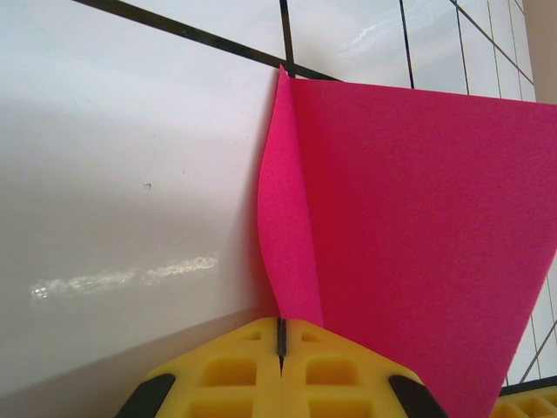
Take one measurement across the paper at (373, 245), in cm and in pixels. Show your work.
True size: about 8.0 cm
Endpoints: (259, 231), (548, 267)
Apparent size = sqrt((548 - 259)^2 + (267 - 231)^2) = 291 px
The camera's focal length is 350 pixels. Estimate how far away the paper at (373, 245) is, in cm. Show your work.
Distance from the camera = focal length * true size / apparent size = 350 * 8.0 / 291 = 9.6 cm
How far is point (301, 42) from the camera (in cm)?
12.6
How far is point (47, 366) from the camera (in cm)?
6.4
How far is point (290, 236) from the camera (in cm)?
10.8
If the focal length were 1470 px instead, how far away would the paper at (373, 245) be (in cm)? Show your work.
Distance from the camera = focal length * true size / apparent size = 1470 * 8.0 / 291 = 40.4 cm
